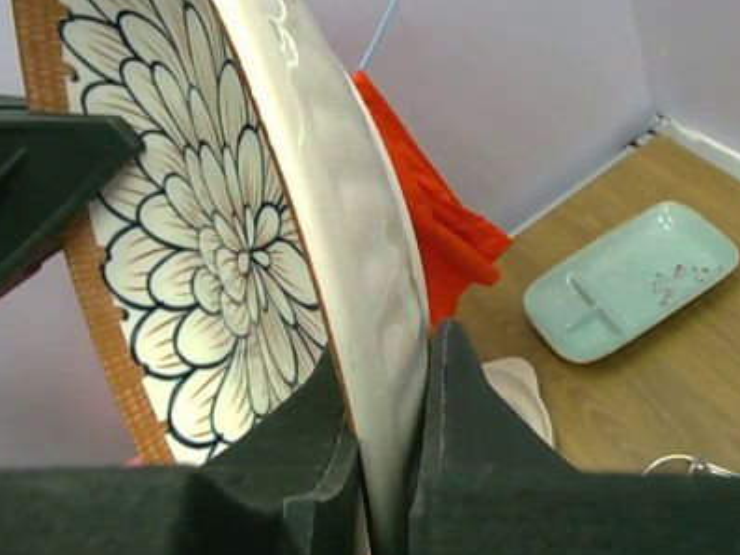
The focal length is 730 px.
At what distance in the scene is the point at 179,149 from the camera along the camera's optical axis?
0.749 ft

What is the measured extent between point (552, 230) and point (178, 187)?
716 mm

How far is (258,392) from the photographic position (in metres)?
0.22

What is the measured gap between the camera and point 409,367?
0.11 m

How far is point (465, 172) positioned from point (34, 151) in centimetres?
67.1

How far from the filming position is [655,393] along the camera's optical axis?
696mm

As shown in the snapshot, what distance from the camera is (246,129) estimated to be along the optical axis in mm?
195

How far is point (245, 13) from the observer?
90mm

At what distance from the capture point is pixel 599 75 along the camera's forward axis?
878mm

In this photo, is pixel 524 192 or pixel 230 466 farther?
pixel 524 192

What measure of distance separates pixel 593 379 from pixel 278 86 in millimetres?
702

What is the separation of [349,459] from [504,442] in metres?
0.02

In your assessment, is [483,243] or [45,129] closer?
[45,129]

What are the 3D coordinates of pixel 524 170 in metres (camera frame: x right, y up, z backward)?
(0.195, 0.135, -0.905)

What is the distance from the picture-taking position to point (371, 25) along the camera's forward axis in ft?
2.35

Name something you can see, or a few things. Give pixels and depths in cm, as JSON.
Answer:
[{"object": "pale green divided tray", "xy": [634, 282], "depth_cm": 77.5}, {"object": "brown-rimmed white floral plate", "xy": [191, 216], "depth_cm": 23.7}]

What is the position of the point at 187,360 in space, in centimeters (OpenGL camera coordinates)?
(-5.7, -2.6, -24.0)

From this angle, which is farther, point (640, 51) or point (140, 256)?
point (640, 51)
